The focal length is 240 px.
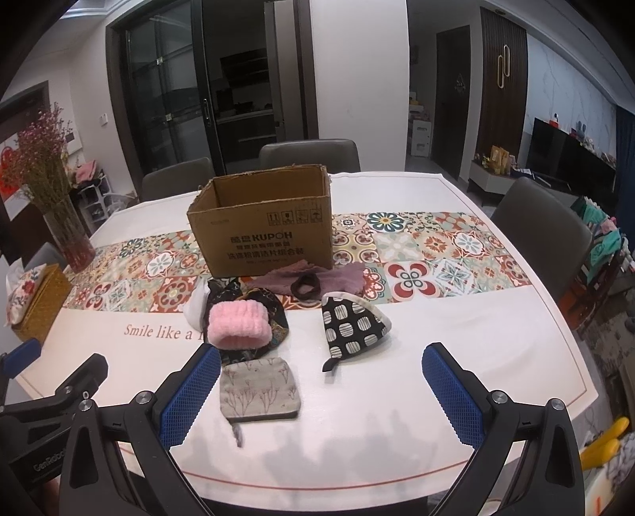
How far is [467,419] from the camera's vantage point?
0.063m

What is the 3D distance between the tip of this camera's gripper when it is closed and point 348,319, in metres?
0.189

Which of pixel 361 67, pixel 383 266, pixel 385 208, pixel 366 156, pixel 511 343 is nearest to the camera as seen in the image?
pixel 511 343

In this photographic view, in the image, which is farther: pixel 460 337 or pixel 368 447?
pixel 460 337

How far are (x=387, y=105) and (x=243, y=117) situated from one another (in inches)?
99.13

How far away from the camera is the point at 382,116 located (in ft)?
4.315

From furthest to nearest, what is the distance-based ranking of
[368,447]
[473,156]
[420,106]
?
[420,106]
[473,156]
[368,447]

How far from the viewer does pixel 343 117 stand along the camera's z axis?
4.381 feet

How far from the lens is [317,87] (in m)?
1.194

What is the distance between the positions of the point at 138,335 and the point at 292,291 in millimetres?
309

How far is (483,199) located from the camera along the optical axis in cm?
211.8

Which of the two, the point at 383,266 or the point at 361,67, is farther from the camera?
the point at 361,67

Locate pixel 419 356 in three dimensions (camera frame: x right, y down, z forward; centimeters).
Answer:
(13.9, 11.7, 31.3)

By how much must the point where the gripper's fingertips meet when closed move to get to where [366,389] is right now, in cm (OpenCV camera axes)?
(5.7, 11.2, 15.6)

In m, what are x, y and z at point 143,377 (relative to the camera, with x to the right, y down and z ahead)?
(-0.288, 0.168, 0.293)

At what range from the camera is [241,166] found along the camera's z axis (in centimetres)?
316.1

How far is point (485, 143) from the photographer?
1.953 metres

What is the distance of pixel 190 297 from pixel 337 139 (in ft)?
2.455

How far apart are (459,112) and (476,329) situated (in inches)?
125.27

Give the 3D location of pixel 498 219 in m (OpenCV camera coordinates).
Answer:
(0.583, -0.177, 0.637)

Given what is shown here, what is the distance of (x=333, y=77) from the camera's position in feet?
3.753

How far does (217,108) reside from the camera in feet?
9.805

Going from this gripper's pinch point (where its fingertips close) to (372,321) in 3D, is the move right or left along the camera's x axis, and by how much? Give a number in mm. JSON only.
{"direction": "right", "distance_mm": 64}

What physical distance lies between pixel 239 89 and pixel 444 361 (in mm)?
4219

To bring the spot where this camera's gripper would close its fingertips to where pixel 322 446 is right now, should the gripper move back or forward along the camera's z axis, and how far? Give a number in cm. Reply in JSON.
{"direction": "forward", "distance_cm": 10.5}

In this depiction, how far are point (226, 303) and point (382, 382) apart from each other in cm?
23.2
